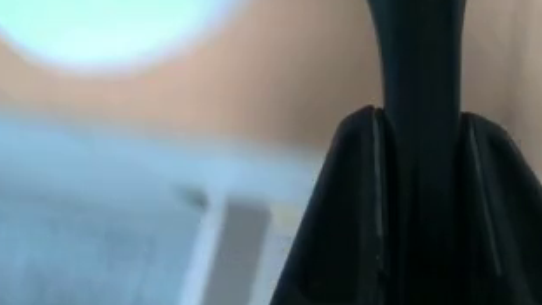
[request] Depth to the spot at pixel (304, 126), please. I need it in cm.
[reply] 22.9 cm
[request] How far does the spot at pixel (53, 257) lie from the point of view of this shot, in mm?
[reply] 1098 mm
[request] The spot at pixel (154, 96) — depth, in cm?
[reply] 24.7 cm
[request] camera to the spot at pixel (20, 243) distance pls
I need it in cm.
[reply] 112.4 cm
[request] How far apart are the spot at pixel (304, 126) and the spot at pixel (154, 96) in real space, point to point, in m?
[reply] 0.064 m
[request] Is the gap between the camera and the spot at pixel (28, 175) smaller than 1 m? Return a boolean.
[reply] True
